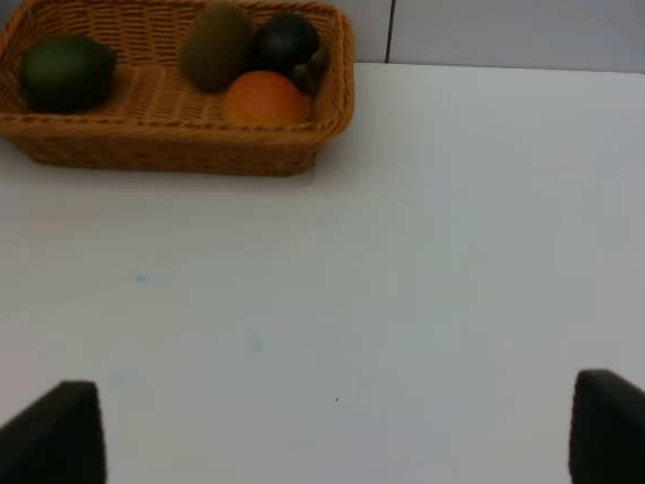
- Find the depth of the green lime. If it isn't there, say 'unknown'.
- Approximately 24.7 inches.
- The point at (636, 316): less than 13 inches from camera?
- No.
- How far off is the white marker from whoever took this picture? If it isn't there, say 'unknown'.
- unknown
